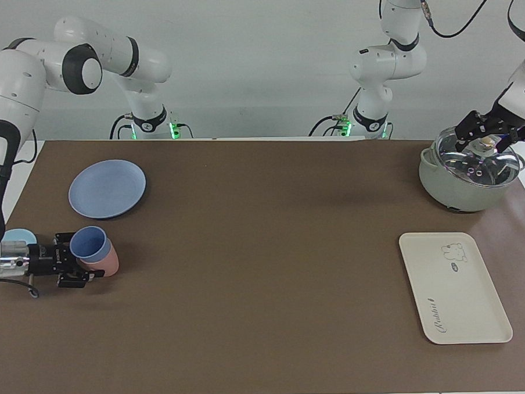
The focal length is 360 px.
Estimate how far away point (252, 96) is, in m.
1.85
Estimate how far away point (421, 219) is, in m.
1.06
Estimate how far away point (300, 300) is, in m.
0.92
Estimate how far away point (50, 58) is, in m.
0.79
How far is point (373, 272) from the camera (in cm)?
96.6
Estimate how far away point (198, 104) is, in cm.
186.1
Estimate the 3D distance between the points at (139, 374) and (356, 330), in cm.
51.9
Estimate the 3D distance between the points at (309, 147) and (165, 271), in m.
0.64
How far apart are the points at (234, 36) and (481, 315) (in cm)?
140.8
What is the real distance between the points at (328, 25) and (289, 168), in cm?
79.1
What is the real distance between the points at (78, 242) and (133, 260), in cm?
15.8
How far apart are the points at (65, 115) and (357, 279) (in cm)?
173.1
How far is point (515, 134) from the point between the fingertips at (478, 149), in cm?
7.9
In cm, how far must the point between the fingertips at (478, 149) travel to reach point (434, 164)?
26.0
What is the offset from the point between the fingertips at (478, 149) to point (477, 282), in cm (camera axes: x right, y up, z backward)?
9.9, -32.3, -16.9
